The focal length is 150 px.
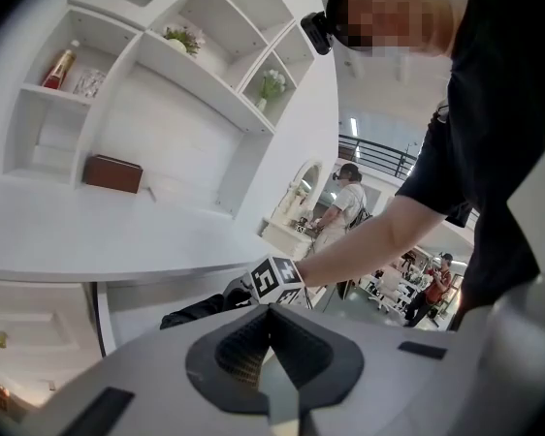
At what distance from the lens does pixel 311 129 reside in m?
1.36

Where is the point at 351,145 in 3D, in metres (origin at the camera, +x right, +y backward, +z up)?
(2.453, -4.051, 2.265)

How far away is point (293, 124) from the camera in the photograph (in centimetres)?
109.9

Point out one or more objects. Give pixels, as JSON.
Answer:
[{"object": "umbrella", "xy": [195, 313]}]

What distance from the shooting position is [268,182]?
47.86 inches

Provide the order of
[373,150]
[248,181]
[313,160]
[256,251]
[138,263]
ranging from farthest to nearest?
1. [373,150]
2. [313,160]
3. [248,181]
4. [256,251]
5. [138,263]

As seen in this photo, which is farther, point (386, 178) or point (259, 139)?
point (386, 178)

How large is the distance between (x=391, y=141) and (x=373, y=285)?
445.1 cm

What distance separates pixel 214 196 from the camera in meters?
0.89

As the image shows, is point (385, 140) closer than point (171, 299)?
No

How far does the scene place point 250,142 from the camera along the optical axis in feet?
2.67

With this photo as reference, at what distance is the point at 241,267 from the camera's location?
1.321 feet

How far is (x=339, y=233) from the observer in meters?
1.42

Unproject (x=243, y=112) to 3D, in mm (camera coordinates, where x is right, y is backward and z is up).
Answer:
(-130, -611, 503)

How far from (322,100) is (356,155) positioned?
3.53 m

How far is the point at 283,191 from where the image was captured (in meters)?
1.50

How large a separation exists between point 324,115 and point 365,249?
172.8 centimetres

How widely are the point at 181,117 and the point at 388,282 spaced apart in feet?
14.41
